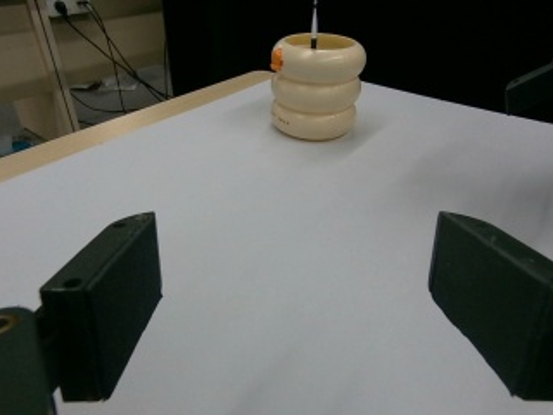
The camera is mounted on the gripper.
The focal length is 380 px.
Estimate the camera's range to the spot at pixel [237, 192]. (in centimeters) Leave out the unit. 34.8
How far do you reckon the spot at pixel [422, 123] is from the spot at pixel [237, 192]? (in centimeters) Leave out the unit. 28.5
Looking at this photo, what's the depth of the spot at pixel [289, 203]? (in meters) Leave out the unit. 0.337
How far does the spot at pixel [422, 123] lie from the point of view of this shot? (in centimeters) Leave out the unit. 49.3
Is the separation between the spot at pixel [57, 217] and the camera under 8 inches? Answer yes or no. no
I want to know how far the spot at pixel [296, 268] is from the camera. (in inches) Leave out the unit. 10.7
